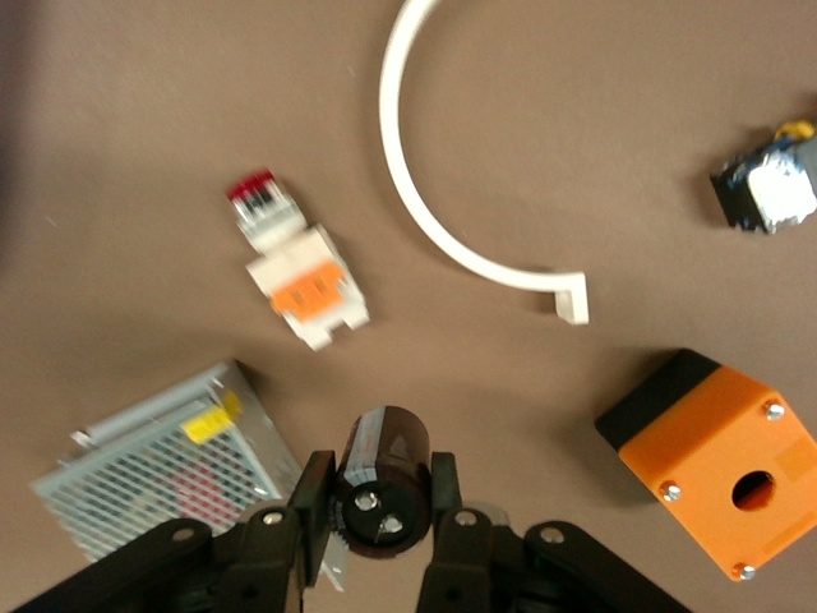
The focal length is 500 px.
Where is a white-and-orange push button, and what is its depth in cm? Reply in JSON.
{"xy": [296, 271], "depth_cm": 22.0}
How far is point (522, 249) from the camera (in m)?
0.255
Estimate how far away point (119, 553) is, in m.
0.103
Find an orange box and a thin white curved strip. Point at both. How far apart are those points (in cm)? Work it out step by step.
Orange box: at (715, 461), depth ≈ 22.5 cm
Thin white curved strip: at (425, 219), depth ≈ 22.7 cm
Gap across the image ≈ 17.3 cm
Depth gap = 22.7 - 22.5 = 0.2 cm
Straight-line distance = sqrt(gap across the image^2 + depth gap^2) = sqrt(17.3^2 + 0.2^2) = 17.3 cm
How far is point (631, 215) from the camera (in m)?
0.255
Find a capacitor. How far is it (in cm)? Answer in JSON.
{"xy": [381, 479], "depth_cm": 13.5}
